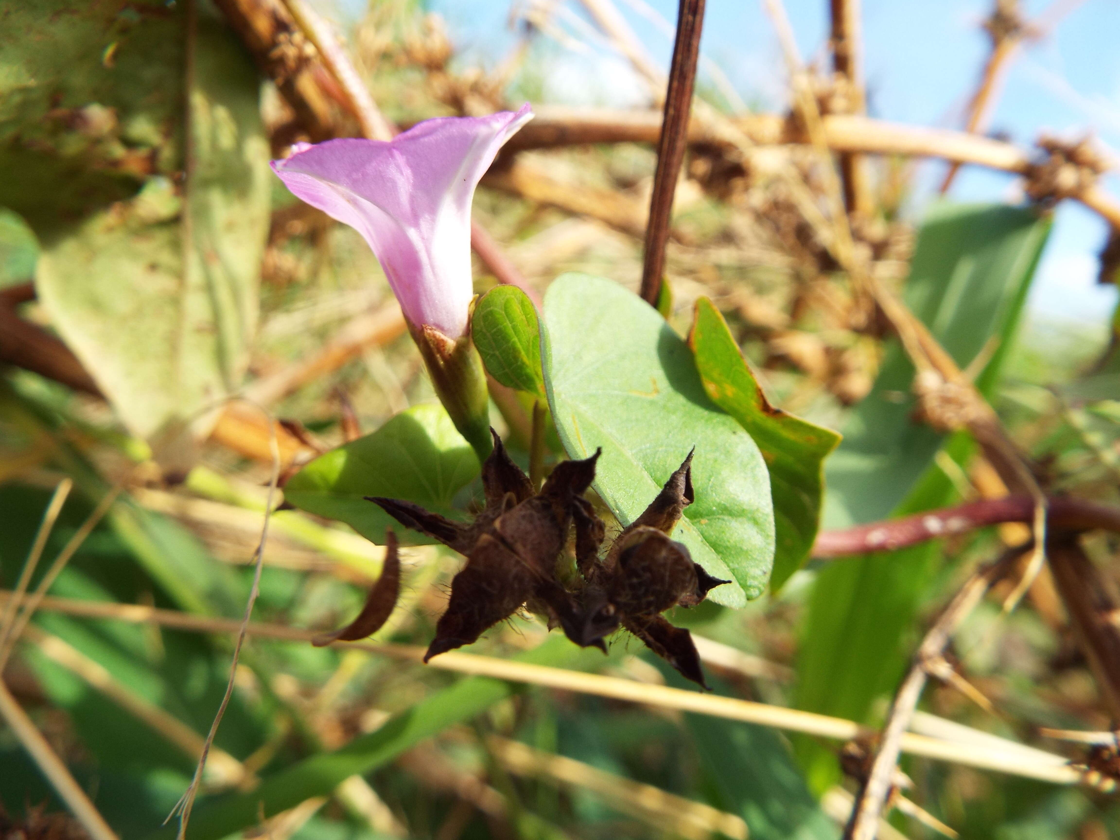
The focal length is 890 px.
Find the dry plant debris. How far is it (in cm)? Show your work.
Location: (539, 558)
Opposite edges: (391, 544), (727, 581)
Size in pixels = √((727 − 391)² + (581 − 544)²) = 338 px
Physical size ≈ 2.0 cm
Distance = focal length × physical size / size in pixels = 890 × 2.0 / 338 = 5.3 cm
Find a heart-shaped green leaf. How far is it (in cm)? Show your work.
Location: (654, 427)
Opposite edges: (553, 284), (764, 586)
Size in pixels = √((764 − 553)² + (586 − 284)²) = 368 px
Physical size ≈ 2.5 cm
Distance = focal length × physical size / size in pixels = 890 × 2.5 / 368 = 6.0 cm
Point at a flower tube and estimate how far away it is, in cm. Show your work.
Location: (417, 232)
Opposite edges: (390, 141), (484, 454)
Size in pixels = √((484 − 390)² + (454 − 141)²) = 327 px
Physical size ≈ 2.1 cm
Distance = focal length × physical size / size in pixels = 890 × 2.1 / 327 = 5.7 cm
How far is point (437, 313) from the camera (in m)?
0.060
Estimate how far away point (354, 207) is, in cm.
5.7
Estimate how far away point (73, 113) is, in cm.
8.0
